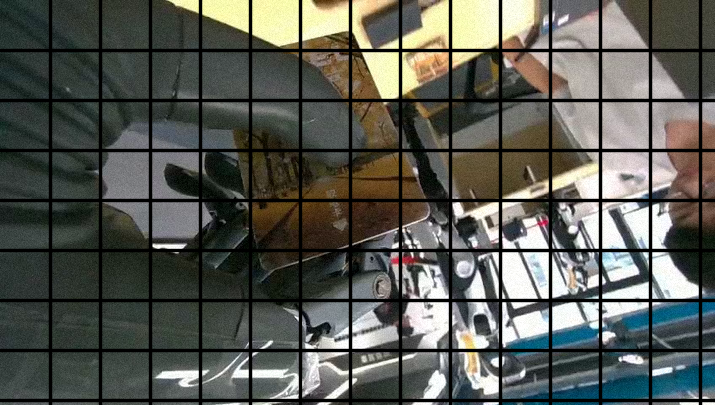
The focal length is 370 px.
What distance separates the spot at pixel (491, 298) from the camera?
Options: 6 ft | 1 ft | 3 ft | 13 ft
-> 6 ft
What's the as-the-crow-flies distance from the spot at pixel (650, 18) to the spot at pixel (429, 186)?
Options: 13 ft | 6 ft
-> 6 ft
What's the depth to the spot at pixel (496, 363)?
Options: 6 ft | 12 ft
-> 6 ft
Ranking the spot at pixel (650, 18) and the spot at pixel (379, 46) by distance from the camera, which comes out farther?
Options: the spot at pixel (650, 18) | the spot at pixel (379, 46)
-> the spot at pixel (379, 46)
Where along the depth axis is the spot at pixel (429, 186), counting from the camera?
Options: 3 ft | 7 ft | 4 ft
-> 7 ft
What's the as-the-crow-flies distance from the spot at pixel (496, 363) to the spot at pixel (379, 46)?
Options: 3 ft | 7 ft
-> 7 ft
